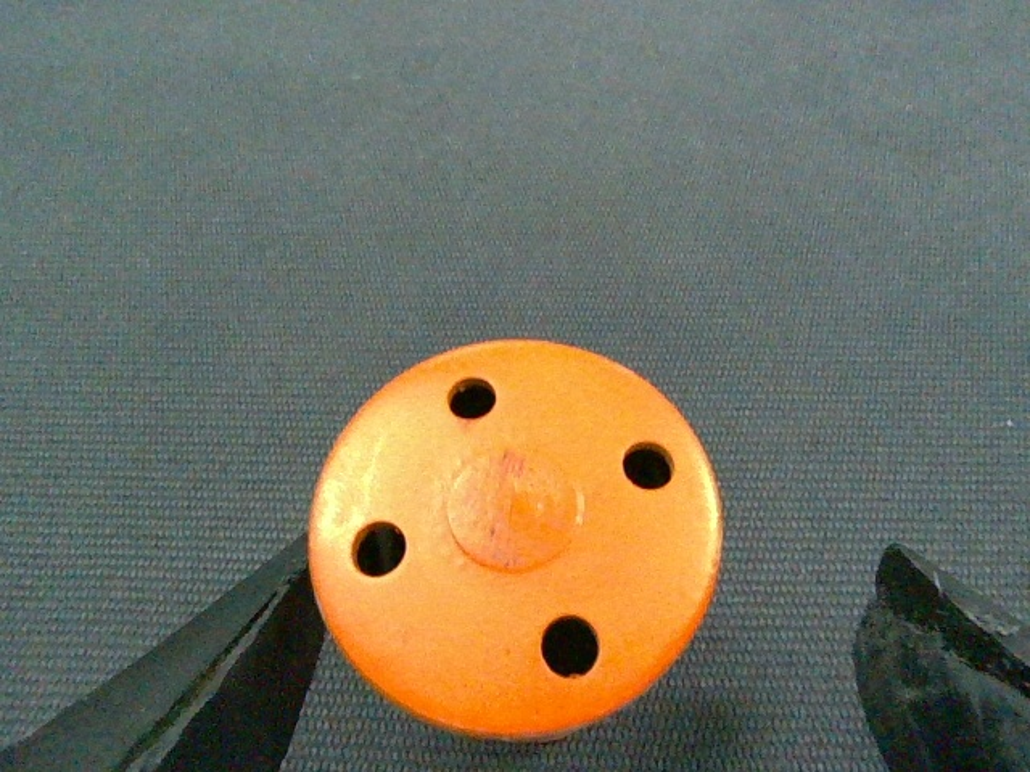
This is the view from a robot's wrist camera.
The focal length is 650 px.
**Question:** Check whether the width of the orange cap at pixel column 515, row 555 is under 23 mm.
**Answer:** no

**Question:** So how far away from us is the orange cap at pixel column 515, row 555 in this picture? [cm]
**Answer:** Roughly 7.1 cm from the viewpoint.

